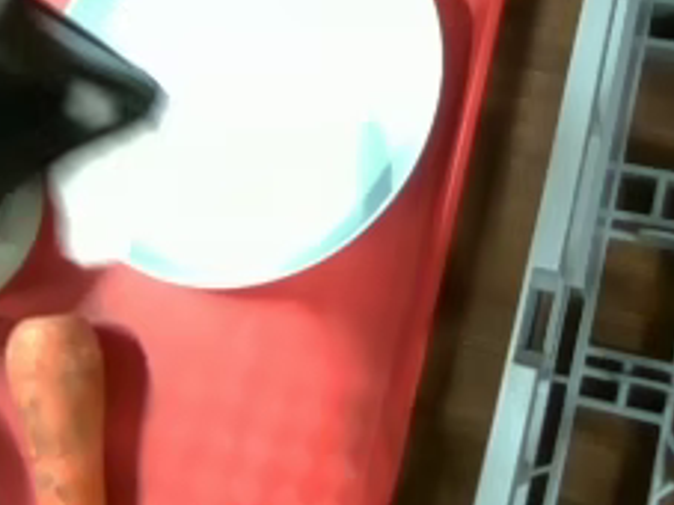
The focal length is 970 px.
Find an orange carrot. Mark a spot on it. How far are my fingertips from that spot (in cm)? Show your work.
Where the fingertips would meet: at (403, 485), depth ≈ 9.5 cm
Orange carrot: at (54, 369), depth ≈ 38.3 cm
Ahead = object depth − fingertip depth = 38.3 − 9.5 = 28.8 cm
Right of the fingertips ≈ -14.0 cm
Down from the fingertips ≈ 6.0 cm
Distance = √(ahead² + right² + down²) = √(28.8² + (-14.0)² + 6.0²) = 32.6 cm
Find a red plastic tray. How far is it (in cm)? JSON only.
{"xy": [259, 375], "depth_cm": 40.0}
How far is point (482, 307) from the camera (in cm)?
38.8
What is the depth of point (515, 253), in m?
0.391
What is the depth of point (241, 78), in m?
0.436
